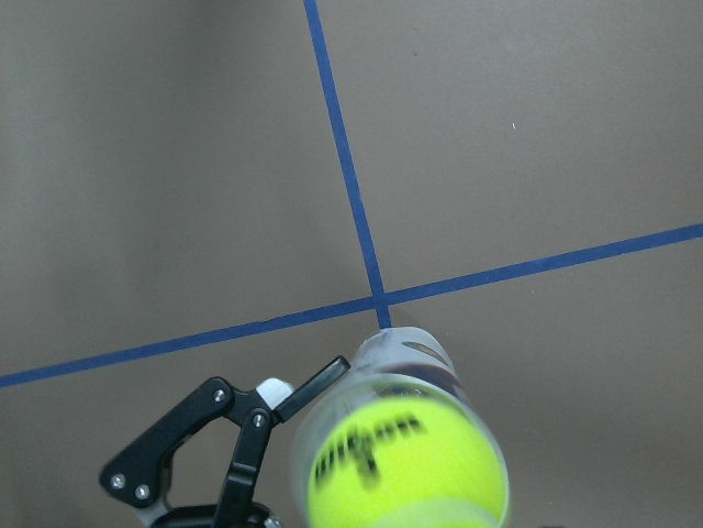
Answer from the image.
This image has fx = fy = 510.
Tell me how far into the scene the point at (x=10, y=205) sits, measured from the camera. 45.8 centimeters
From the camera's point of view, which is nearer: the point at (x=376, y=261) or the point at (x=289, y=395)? the point at (x=289, y=395)
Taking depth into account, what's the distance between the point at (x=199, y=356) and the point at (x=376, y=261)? 16.9 centimeters
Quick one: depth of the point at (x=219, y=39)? 43.3 centimeters
